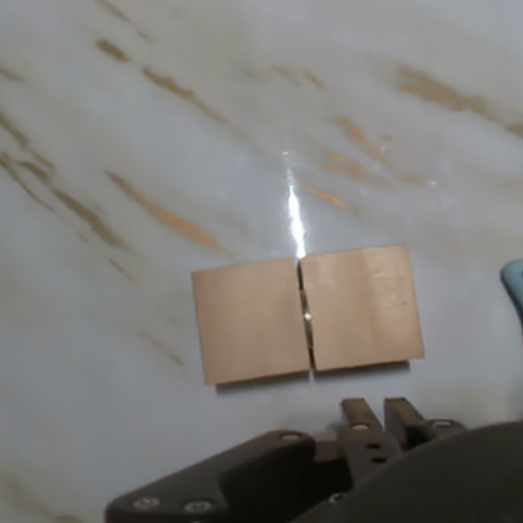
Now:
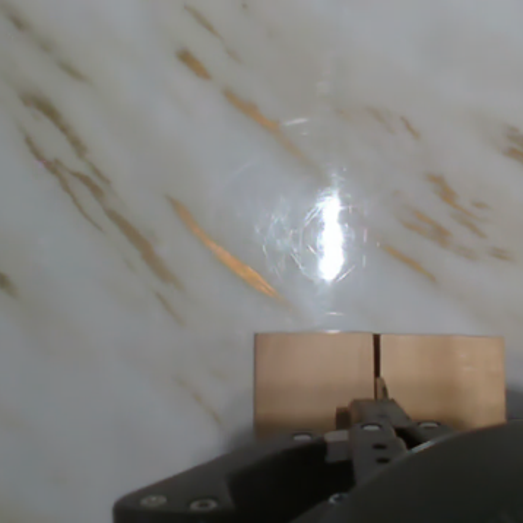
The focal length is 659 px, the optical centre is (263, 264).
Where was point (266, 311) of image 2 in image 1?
[208, 260]
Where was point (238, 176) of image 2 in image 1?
[167, 144]
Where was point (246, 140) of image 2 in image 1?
[169, 111]
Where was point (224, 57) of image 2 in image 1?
[140, 41]
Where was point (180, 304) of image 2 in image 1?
[131, 265]
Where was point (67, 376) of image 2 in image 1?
[40, 342]
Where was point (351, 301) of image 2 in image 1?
[282, 240]
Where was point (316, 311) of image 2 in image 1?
[252, 253]
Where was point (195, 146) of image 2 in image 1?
[125, 123]
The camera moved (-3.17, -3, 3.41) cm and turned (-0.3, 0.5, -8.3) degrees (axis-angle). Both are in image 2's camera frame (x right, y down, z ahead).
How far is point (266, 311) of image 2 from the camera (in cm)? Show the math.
Same point in image 1: (208, 260)
Lens distortion: small
Corrected for the turn = (208, 260) rotated by (0.3, -0.5, 8.3) degrees = (204, 248)
Shift in y = 248 - 311 = -63 px
Pixels from centre = 248 - 264 = -16 px
Depth = (focal length * move down - pixels from centre * move ahead) / shift = (659 * (-3) - (-16) * 3.41) / (-63) = (-1977 - (-54.56)) / (-63) = -1922.44 / (-63) = 30.5 cm
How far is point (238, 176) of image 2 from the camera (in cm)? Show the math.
Same point in image 1: (167, 144)
Lens distortion: small
Corrected for the turn = (167, 144) rotated by (0.3, -0.5, 8.3) degrees = (180, 127)
Shift in x = 180 - 238 = -58 px
Pixels from centre = 180 - 263 = -83 px
Depth = (focal length * move right - pixels from centre * move ahead) / shift = (659 * (-3.17) - (-83) * 3.41) / (-58) = (-2089.03 - (-283.03)) / (-58) = -1806 / (-58) = 31.1 cm
